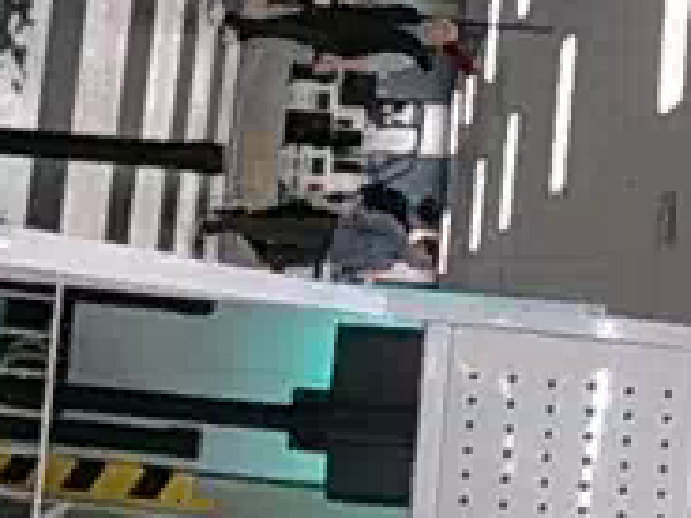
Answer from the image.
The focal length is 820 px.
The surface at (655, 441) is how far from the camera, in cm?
52.2cm.
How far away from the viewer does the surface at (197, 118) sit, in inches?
205.7in.
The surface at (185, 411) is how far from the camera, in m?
1.441m.
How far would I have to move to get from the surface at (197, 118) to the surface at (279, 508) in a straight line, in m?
3.523m.
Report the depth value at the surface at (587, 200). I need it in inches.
216.0in.
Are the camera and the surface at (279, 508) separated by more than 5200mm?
No.
